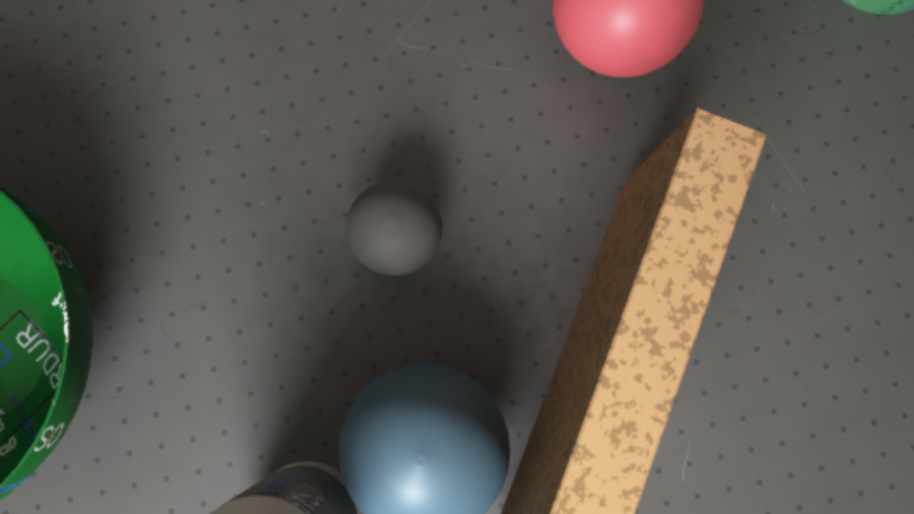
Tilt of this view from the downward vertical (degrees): 8
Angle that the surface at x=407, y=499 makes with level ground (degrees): 25
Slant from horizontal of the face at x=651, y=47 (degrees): 63
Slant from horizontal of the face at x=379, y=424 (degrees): 36
